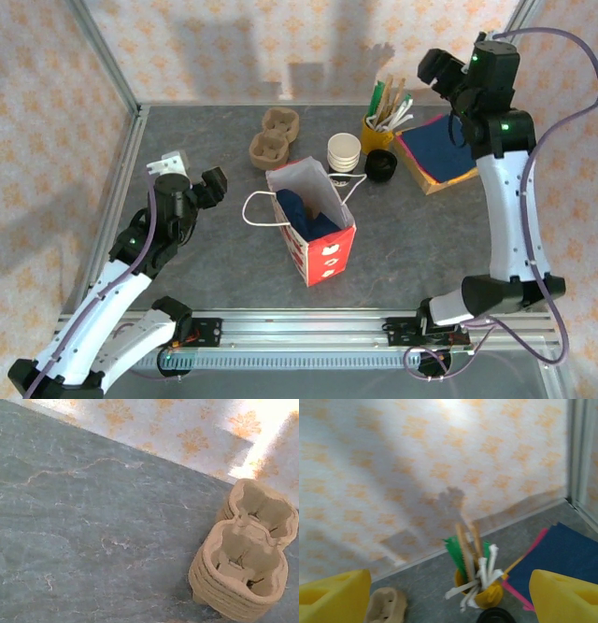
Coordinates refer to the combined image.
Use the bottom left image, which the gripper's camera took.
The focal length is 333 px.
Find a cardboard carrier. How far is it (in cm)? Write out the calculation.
Position in the image: (246, 560)
Endpoints: (209, 532), (287, 573)
Span in the image = sqrt((287 - 209)**2 + (573 - 532)**2) = 88 px
Physical span ~ 10.7 cm
Depth = focal length * physical span / span in the image = 333 * 10.7 / 88 = 40.5 cm
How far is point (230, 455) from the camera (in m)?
0.611
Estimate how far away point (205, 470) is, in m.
0.623
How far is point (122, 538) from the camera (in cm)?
45.4
